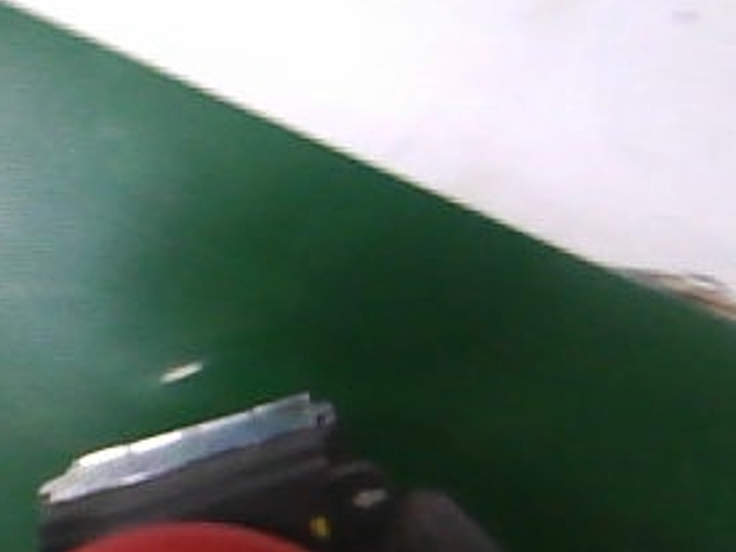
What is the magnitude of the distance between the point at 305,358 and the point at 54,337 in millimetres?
39

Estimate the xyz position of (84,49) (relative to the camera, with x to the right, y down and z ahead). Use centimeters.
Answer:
(-4.3, -3.5, 19.8)

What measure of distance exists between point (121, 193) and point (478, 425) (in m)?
0.065

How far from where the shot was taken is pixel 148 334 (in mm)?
201

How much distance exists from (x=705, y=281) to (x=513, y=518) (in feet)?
0.302

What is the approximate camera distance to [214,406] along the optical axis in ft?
0.664

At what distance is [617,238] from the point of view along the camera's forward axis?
27.8 cm

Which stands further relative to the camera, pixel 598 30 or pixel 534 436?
pixel 598 30

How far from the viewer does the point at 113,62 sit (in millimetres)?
198

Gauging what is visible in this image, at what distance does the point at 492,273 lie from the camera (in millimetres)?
205

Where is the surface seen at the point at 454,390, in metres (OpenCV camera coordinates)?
(0.013, 0.017, 0.205)

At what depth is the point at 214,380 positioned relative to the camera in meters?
0.202

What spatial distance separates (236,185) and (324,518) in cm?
9.8

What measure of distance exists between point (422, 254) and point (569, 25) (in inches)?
3.64

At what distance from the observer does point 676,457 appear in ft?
0.685

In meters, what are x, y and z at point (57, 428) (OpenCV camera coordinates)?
(-0.048, 0.024, 0.201)

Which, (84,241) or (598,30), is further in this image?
(598,30)

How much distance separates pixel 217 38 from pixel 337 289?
88mm

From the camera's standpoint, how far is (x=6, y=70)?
7.76 inches

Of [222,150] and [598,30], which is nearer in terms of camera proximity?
[222,150]

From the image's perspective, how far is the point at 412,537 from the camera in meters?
0.106
